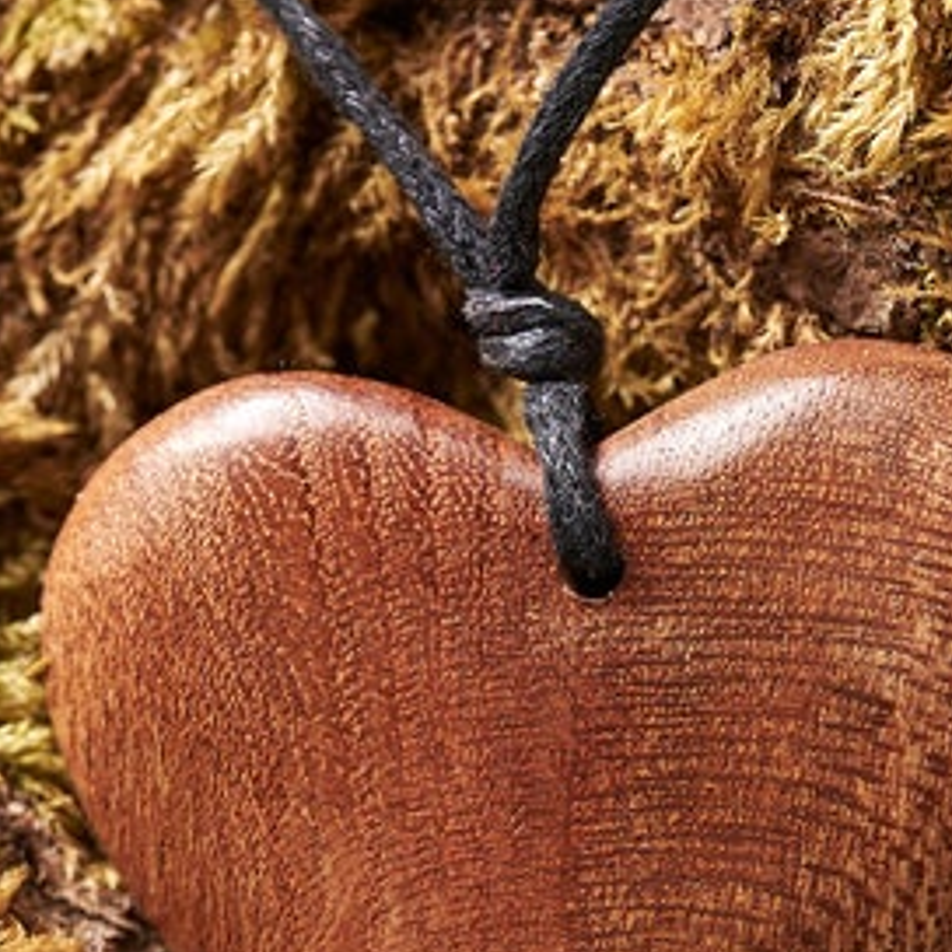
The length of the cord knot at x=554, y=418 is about 0.013 m.
